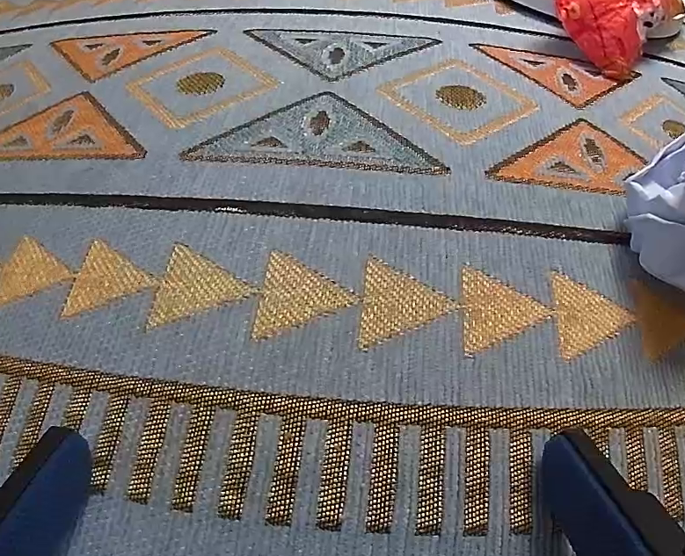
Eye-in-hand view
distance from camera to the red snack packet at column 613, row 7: 20 cm
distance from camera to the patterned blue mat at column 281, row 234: 15 cm
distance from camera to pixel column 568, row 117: 19 cm
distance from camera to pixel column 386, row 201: 16 cm
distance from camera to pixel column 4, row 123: 19 cm
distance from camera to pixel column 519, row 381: 13 cm
